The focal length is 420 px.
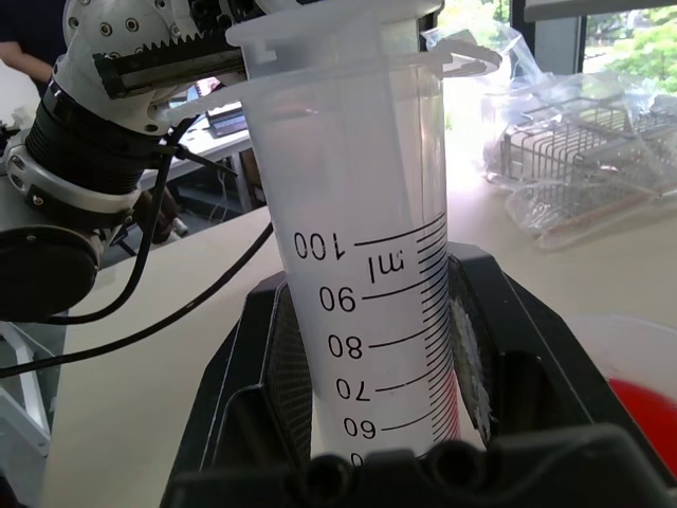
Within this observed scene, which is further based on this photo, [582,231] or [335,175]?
[582,231]

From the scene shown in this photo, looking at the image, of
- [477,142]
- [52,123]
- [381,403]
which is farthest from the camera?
[477,142]

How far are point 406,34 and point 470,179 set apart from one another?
58.1cm

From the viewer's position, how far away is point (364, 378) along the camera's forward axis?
0.263ft

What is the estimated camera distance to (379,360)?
0.078 metres

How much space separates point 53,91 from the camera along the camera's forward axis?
0.633 ft

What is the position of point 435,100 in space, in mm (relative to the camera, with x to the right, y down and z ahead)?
(17, -25, 69)

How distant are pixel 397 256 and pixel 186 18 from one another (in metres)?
0.159

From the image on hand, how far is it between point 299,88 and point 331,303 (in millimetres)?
36

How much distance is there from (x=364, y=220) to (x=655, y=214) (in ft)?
1.705

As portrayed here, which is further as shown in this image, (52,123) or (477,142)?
(477,142)

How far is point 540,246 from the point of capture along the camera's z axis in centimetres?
43.9

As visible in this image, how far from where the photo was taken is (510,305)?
6.6 cm

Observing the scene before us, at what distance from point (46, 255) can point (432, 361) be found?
0.222m

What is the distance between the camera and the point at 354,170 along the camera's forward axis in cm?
6.5

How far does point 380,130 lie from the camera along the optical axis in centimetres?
6.4

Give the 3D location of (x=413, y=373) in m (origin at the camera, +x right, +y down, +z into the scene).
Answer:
(0.015, 0.023, 0.080)

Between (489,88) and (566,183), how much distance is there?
197mm

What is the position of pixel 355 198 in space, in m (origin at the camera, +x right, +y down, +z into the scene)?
(0.004, -0.009, 0.067)

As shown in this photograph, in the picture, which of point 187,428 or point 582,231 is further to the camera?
point 582,231

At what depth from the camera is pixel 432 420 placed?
0.282 ft

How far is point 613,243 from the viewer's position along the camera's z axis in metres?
0.432

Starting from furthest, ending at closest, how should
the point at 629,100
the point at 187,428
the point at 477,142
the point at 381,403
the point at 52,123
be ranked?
the point at 477,142, the point at 629,100, the point at 52,123, the point at 381,403, the point at 187,428
